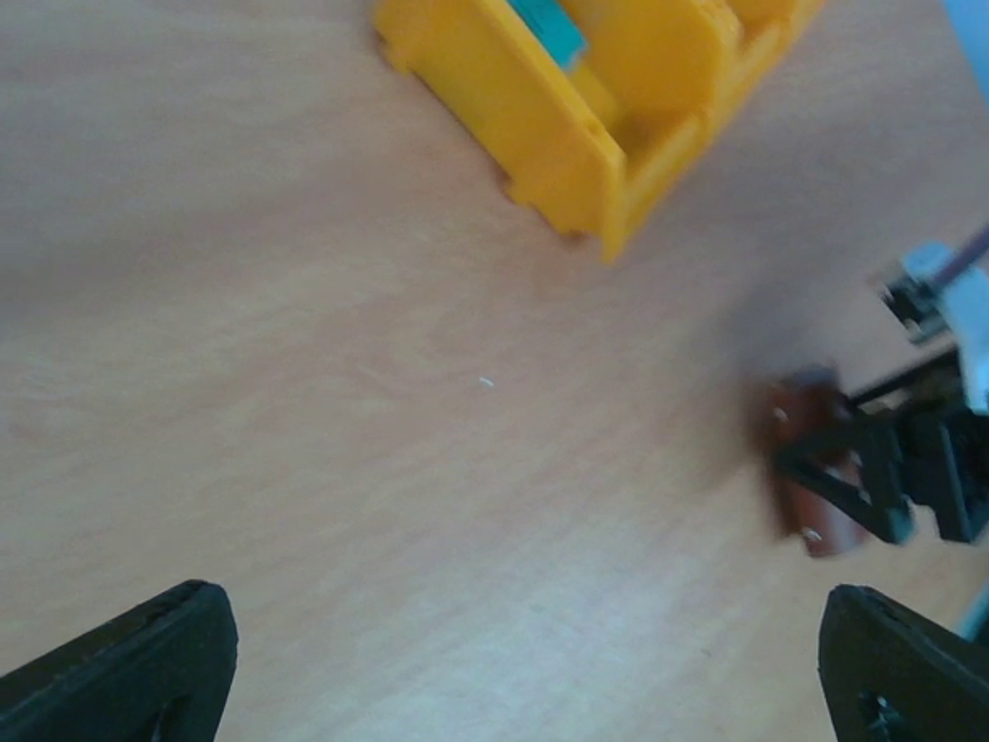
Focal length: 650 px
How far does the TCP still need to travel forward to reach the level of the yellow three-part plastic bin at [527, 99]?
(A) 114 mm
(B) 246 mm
(B) 246 mm
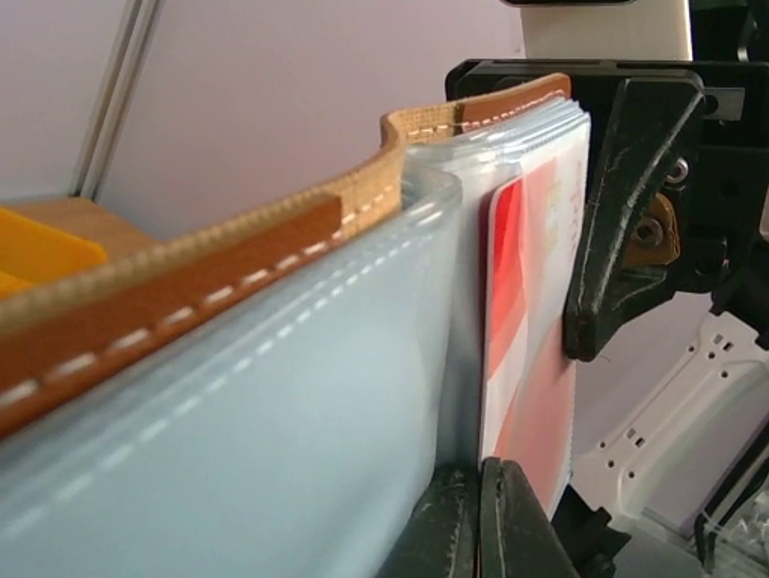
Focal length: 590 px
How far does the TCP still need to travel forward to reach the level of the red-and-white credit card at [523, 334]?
14 mm
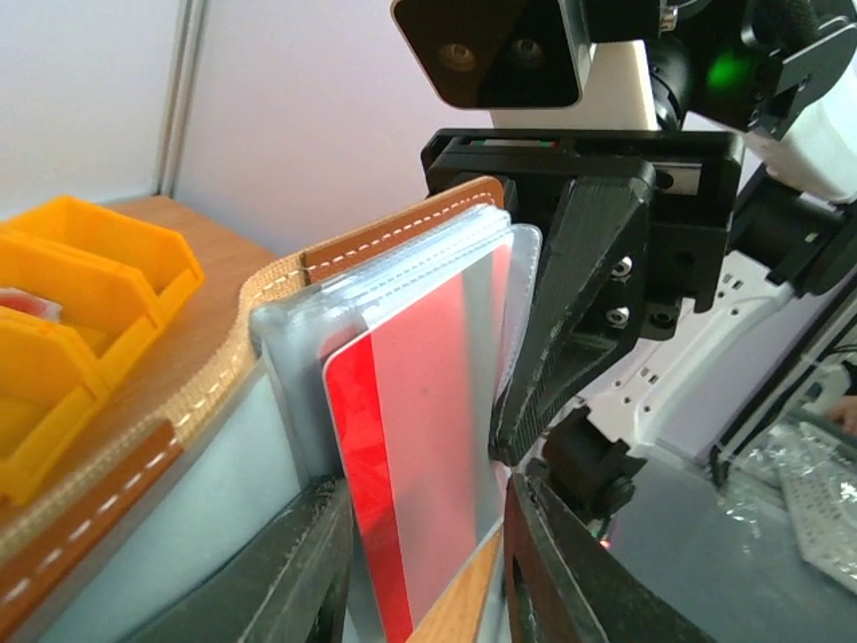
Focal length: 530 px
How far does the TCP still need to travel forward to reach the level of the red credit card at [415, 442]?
11 mm
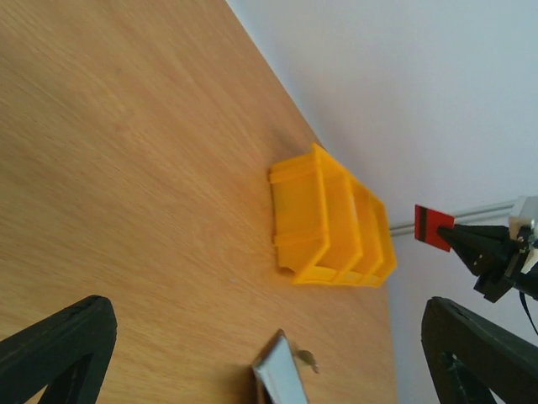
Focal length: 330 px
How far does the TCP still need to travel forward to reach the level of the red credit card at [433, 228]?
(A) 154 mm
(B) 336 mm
(B) 336 mm
